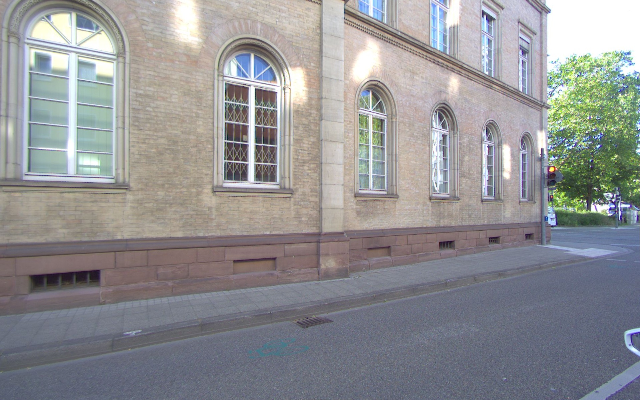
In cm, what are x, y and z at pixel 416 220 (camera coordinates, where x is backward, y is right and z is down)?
(-937, 269, 49)

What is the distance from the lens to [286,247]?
6.57 m

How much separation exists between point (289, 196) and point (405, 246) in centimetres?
389

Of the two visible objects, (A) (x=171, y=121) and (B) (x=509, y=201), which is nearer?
(A) (x=171, y=121)

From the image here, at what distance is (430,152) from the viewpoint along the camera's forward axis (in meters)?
10.2

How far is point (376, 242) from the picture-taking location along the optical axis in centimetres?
822

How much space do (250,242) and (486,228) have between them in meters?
9.05

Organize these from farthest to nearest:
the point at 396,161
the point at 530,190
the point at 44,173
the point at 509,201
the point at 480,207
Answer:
the point at 530,190 → the point at 509,201 → the point at 480,207 → the point at 396,161 → the point at 44,173

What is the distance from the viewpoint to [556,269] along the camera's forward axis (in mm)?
8538

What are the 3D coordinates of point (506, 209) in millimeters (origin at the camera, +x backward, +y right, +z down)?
(-12757, 7167, 266)

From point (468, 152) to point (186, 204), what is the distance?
9164mm

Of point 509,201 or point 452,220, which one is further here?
point 509,201

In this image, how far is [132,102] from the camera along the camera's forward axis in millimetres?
5392

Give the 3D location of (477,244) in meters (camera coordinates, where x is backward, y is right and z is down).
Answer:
(-11.17, 5.27, 1.38)

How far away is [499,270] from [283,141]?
616 cm

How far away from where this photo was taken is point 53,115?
5440 millimetres

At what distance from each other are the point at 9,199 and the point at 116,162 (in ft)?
4.66

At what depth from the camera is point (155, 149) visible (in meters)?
5.52

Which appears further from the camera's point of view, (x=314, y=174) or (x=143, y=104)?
(x=314, y=174)

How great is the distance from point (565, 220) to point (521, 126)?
22.9 meters

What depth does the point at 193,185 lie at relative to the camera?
584 cm

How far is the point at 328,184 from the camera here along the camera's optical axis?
699 cm

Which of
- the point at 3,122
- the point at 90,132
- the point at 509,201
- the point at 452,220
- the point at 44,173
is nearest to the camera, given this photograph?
the point at 3,122
